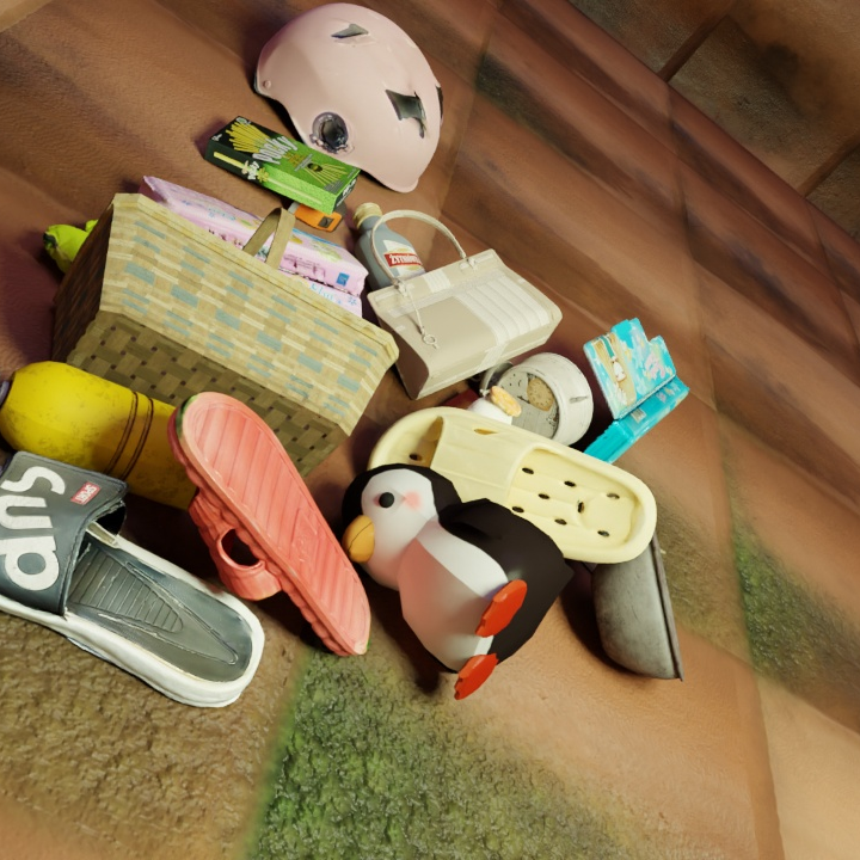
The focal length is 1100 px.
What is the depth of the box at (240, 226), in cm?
105.6
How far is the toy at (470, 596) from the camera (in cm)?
88.2
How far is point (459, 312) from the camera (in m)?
1.126
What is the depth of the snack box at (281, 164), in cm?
119.3
